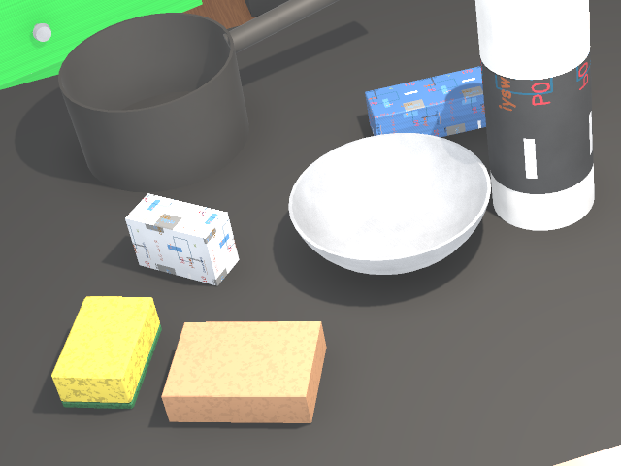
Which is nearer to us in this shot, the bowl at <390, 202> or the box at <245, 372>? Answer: box
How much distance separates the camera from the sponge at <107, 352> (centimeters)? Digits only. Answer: 108.6
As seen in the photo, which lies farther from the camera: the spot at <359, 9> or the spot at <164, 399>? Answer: spot at <359, 9>
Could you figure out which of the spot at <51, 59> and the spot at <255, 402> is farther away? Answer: spot at <51, 59>
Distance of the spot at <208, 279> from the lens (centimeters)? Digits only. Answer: 118.4
